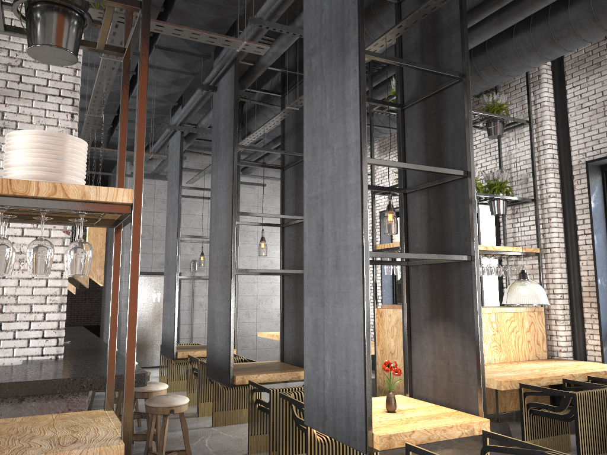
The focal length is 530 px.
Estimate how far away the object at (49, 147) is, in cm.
235.2
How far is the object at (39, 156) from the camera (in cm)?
234.6
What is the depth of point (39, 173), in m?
2.315
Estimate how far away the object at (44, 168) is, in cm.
233.9
